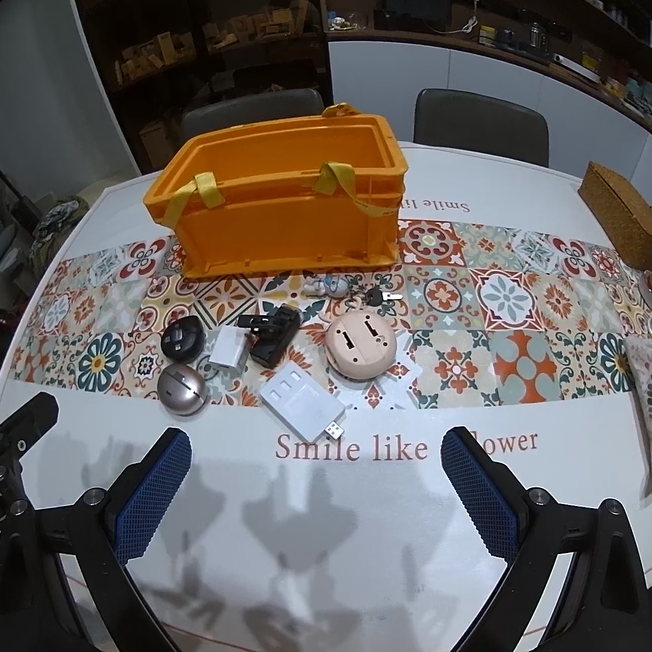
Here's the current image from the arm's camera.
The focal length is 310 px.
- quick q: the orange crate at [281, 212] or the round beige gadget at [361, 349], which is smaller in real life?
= round beige gadget
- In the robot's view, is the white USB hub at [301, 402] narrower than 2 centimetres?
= no
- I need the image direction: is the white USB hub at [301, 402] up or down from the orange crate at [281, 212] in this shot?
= down
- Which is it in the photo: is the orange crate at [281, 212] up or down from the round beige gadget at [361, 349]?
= up
